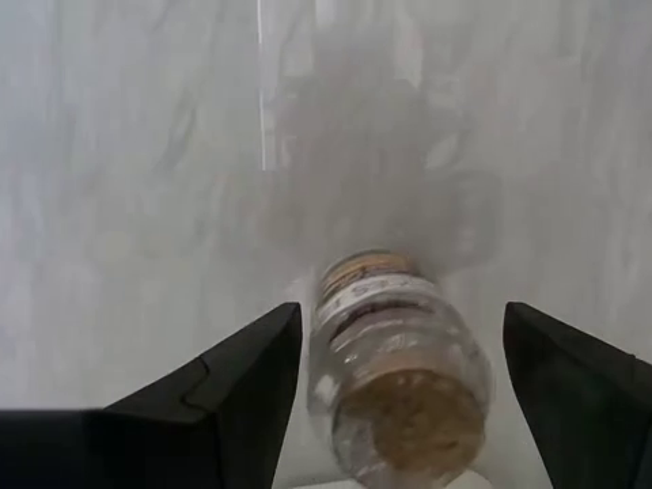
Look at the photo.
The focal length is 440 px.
Operator: distance from fingertips to the cork-topped spice jar seen at [397, 374]? Roughly is fine.
Robot: The distance separating the cork-topped spice jar seen at [397, 374] from the fingertips is 31 millimeters.
